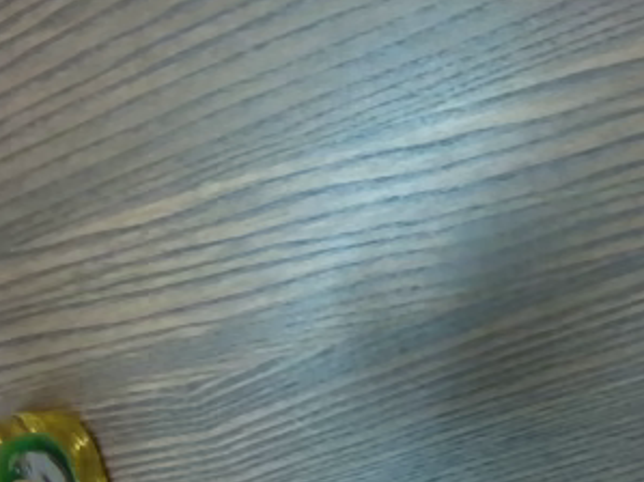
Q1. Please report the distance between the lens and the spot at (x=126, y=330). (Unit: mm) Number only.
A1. 281

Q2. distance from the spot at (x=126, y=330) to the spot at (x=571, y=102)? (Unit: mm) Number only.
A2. 192

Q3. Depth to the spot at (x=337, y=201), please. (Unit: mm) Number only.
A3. 265

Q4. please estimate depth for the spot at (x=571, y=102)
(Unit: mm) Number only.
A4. 249

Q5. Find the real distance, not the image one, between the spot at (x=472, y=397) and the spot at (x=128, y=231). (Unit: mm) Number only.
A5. 148

